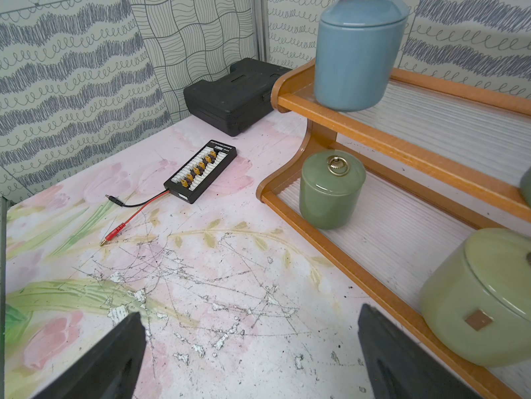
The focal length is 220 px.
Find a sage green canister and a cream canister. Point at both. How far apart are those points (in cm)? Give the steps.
Sage green canister: at (331, 190), depth ~ 25.5 cm
Cream canister: at (499, 297), depth ~ 15.8 cm
Difference across the image ~ 11.1 cm
Depth difference = 25.5 - 15.8 = 9.7 cm
Total distance = sqrt(difference across the image**2 + depth difference**2) = sqrt(11.1**2 + 9.7**2) = 14.7 cm
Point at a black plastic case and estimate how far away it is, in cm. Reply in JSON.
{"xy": [233, 92], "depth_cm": 50.5}
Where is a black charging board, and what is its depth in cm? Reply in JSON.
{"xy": [201, 170], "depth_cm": 42.2}
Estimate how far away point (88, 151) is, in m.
0.527
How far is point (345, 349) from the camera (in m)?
0.236
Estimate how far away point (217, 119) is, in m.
0.503
